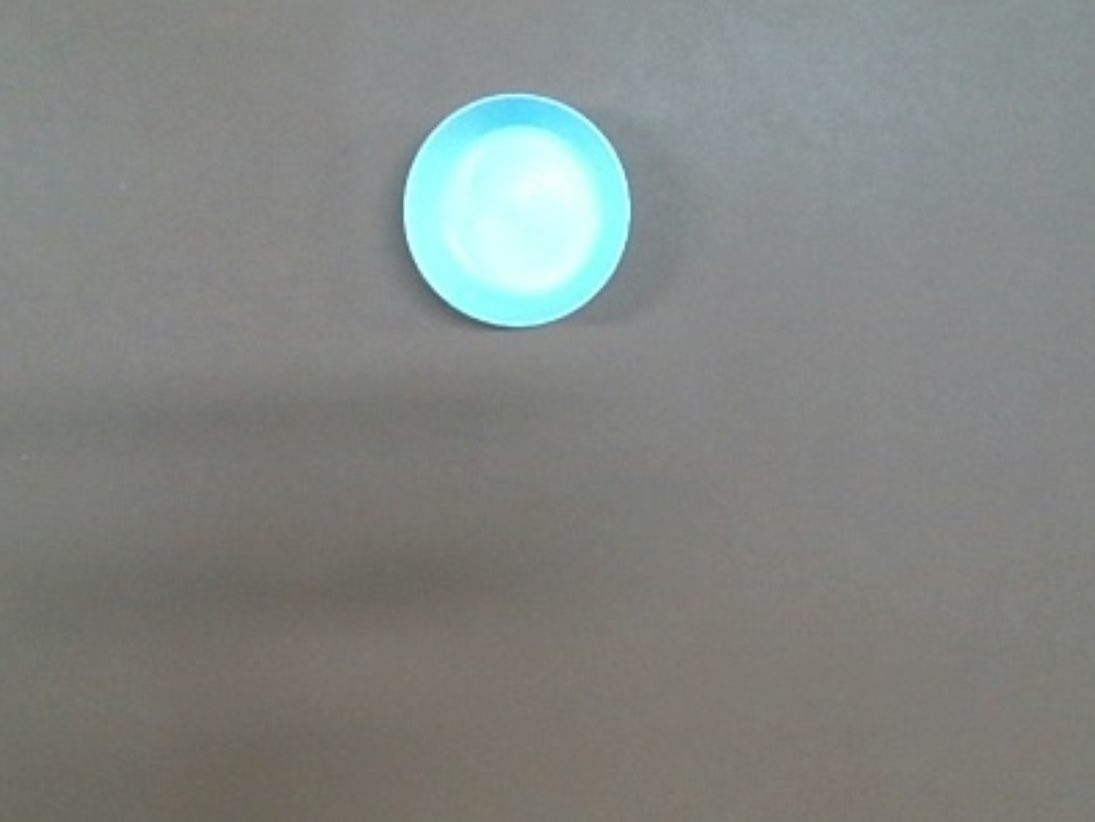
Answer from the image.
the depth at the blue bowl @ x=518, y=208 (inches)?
23.5 inches
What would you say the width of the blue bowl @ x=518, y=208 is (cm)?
12.2 centimeters
